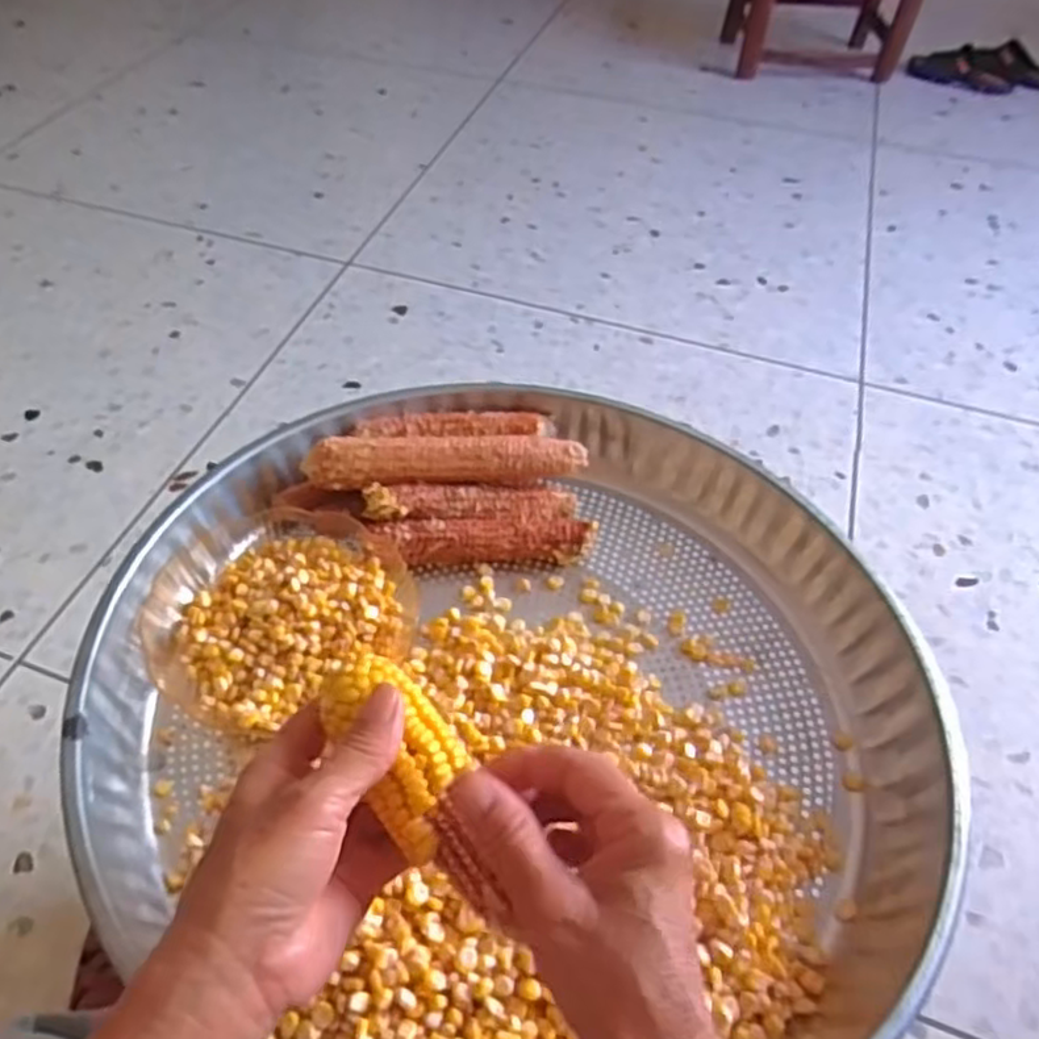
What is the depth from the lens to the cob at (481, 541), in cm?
60.9
